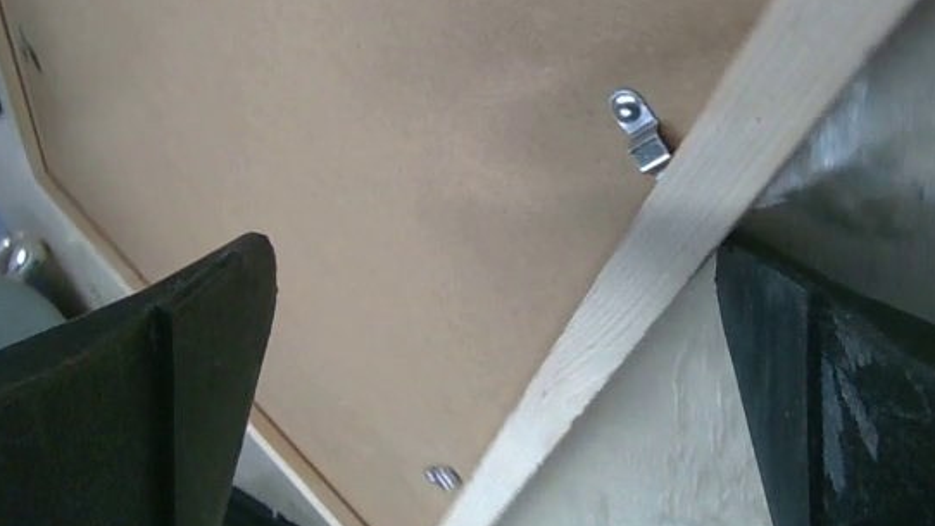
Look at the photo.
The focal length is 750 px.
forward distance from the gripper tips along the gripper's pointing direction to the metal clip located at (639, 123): 17 millimetres
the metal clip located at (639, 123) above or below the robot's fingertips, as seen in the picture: Above
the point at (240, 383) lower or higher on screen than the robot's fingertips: Lower
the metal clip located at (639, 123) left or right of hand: Right
